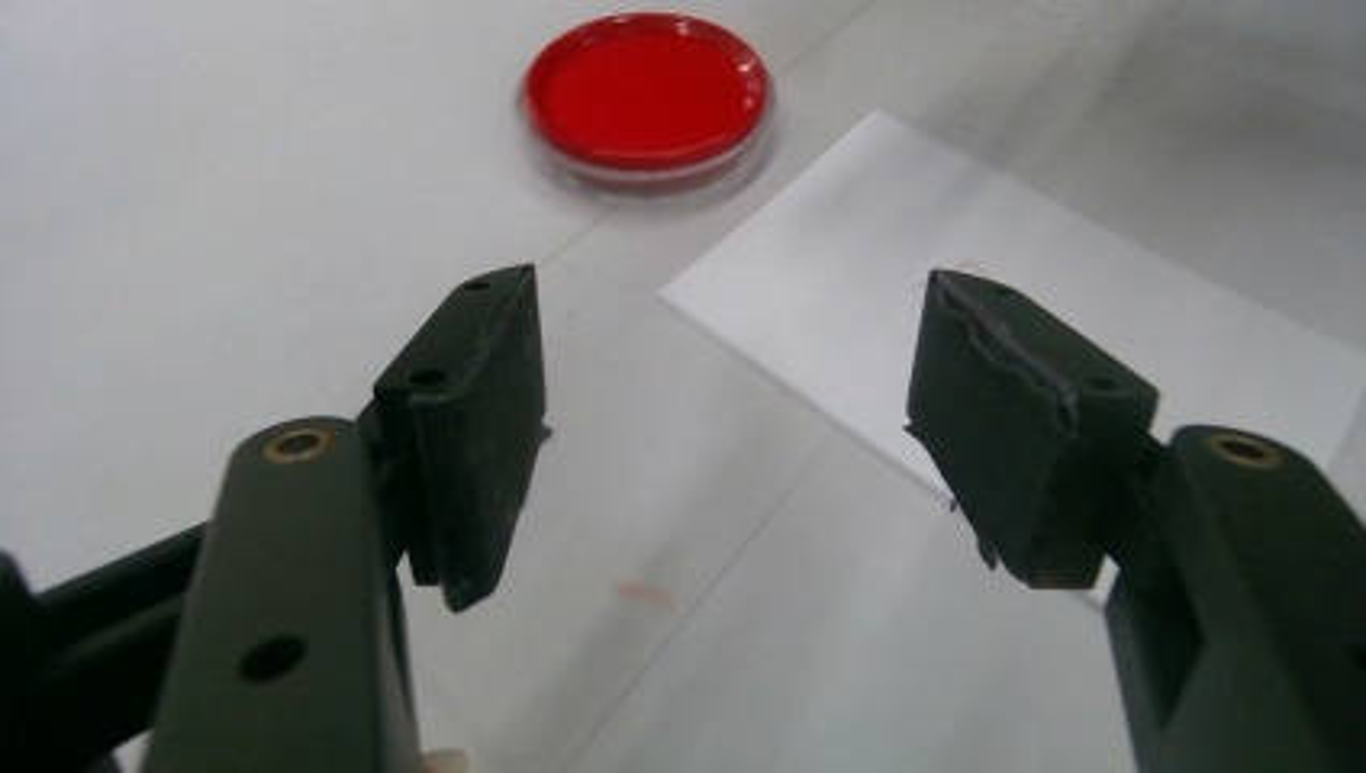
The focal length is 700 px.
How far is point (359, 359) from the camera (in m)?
0.178
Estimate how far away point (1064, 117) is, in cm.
23.0
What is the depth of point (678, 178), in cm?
20.4
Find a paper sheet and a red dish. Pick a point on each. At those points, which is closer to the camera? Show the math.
Paper sheet: pixel (1142, 310), depth: about 18.6 cm
Red dish: pixel (645, 88), depth: about 21.8 cm
Compare the depths: 18.6 < 21.8
Closer: paper sheet
